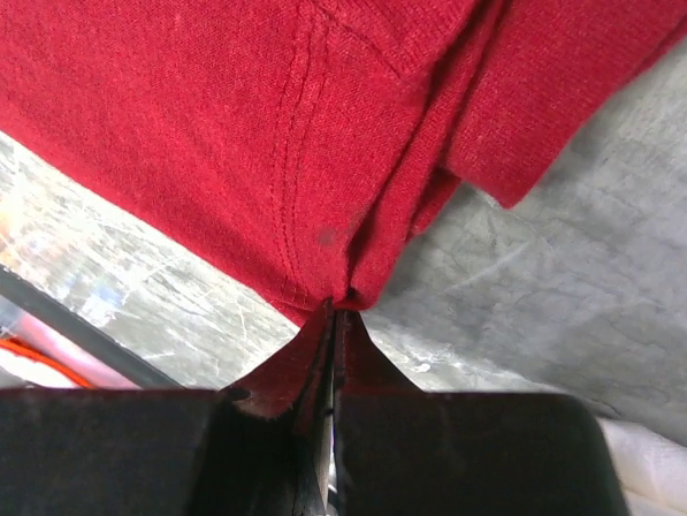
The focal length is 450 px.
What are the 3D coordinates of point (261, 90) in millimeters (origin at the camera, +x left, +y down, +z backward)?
(18, -38, -101)

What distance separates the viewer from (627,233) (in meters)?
0.081

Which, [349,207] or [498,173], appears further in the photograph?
[349,207]

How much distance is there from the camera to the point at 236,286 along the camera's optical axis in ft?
0.603

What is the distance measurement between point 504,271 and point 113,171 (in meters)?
0.135

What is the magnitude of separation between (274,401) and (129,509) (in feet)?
0.139

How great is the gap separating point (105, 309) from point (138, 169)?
0.216 meters

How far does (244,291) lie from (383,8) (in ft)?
0.435

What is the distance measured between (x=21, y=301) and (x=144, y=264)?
0.339 metres

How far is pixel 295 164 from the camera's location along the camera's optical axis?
0.362ft

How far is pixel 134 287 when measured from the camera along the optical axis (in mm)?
255

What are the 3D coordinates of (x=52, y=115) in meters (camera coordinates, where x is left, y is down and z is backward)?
(0.098, -0.048, -0.153)

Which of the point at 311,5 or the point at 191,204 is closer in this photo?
the point at 311,5

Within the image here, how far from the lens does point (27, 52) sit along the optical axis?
134 mm

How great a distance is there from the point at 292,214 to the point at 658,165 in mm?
84

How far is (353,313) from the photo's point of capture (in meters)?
0.129

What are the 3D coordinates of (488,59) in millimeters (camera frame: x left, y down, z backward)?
(-23, -31, -70)

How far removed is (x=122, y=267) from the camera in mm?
239

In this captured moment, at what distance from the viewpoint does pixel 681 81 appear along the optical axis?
6.0 cm

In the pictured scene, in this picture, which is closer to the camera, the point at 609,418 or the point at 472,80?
the point at 472,80

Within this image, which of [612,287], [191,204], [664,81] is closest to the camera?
[664,81]

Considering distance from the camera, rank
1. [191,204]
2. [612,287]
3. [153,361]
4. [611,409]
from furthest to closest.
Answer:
[153,361]
[191,204]
[611,409]
[612,287]

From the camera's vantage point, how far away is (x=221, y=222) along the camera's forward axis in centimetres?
15.0
